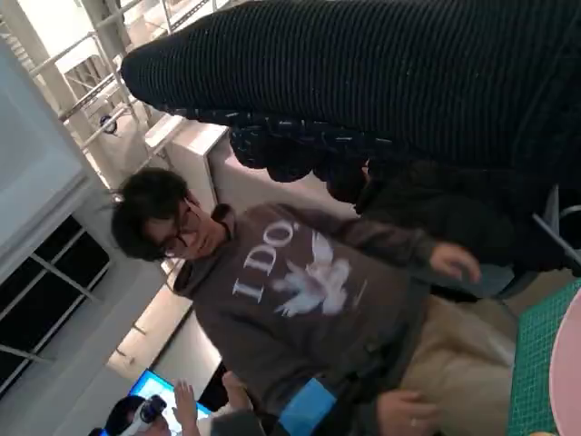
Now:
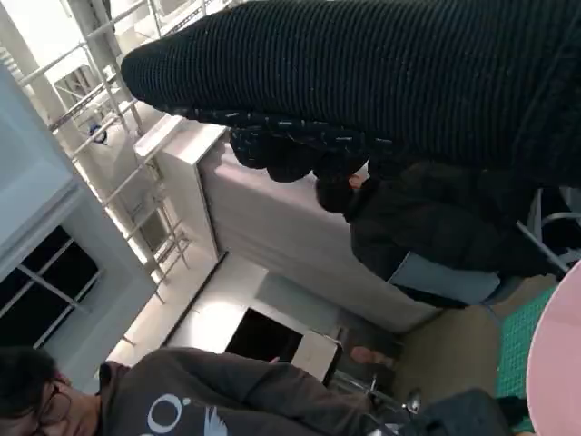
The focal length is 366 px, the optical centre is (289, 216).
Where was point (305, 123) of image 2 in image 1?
on the gripper
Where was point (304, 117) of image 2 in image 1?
on the gripper
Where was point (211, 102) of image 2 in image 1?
on the gripper
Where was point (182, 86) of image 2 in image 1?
on the gripper
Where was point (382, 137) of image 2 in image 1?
on the gripper
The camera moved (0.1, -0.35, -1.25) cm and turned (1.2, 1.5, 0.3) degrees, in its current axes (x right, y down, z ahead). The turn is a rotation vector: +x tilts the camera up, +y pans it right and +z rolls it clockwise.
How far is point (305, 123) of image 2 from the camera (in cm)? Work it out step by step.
Match in image 1: it moves with the camera, so can't triangulate
Depth by eye ≈ 7.1 cm
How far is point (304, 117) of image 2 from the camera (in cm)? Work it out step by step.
Match in image 1: it moves with the camera, so can't triangulate
Depth by eye ≈ 7.0 cm
